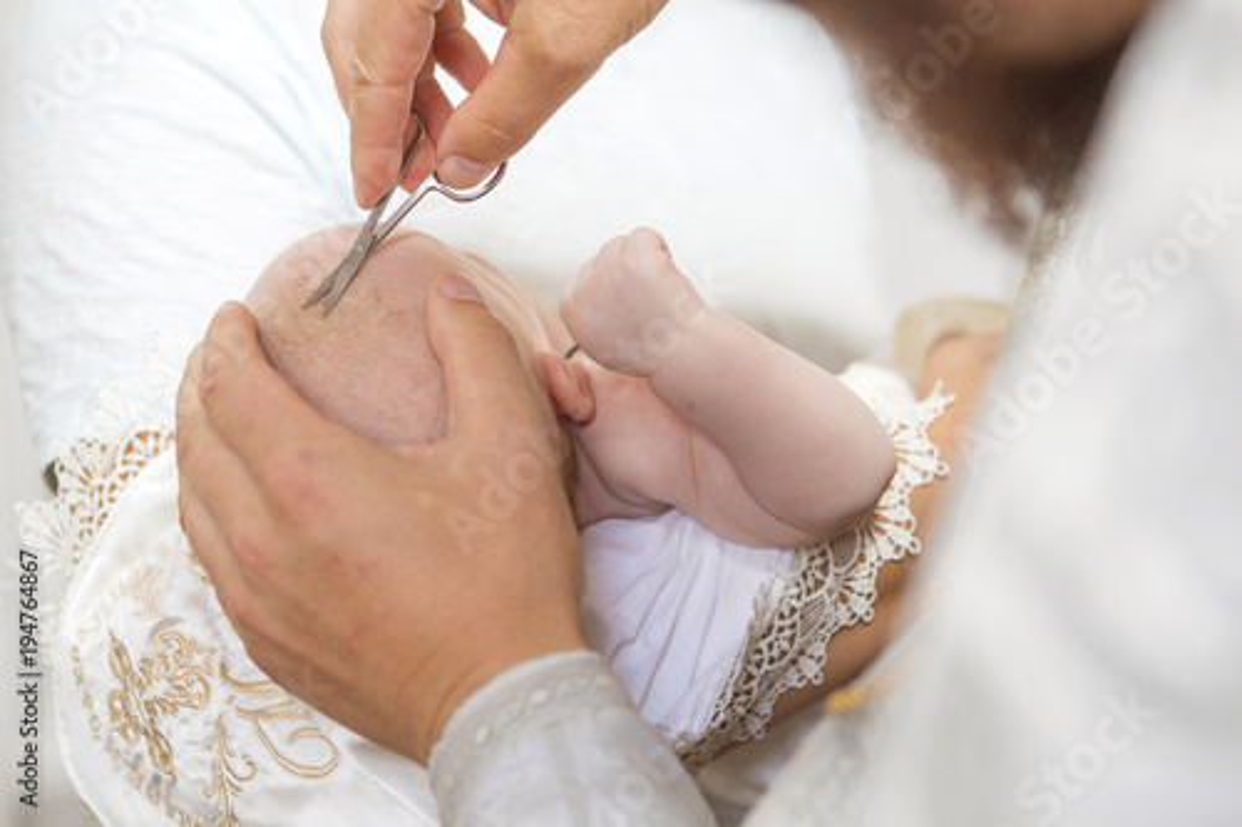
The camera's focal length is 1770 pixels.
Question: camera to the spot at pixel <393, 386> longer than camera to the spot at pixel <617, 112>?
Answer: No.

Question: I want to know how far the small scissors near <391, 224> is from the camera. [centimeters] Number only.
Answer: 64.9

Question: At what distance from the camera does the spot at pixel <1148, 701> appear in centimeters? Number only.
Answer: 46.0

Question: Measure the straight-line distance from the spot at pixel <393, 386> to the small scissors near <391, 224>. [centimeters] Number only.
Answer: 6.4

Question: How far does the camera sit from the spot at pixel <676, 95> in centimeters? Number only.
Answer: 91.1

